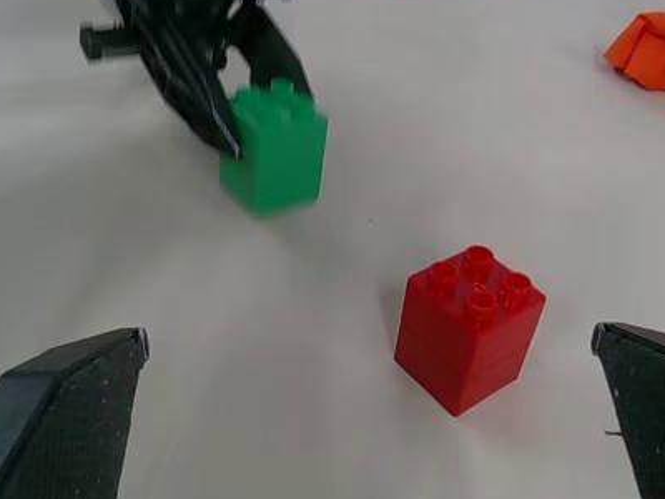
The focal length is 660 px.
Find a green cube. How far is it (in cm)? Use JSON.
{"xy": [276, 175], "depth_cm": 26.5}
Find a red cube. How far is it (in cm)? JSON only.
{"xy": [472, 311], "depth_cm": 19.1}
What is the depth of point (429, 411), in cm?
21.5
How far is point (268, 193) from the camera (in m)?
0.269
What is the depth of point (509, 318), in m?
0.195
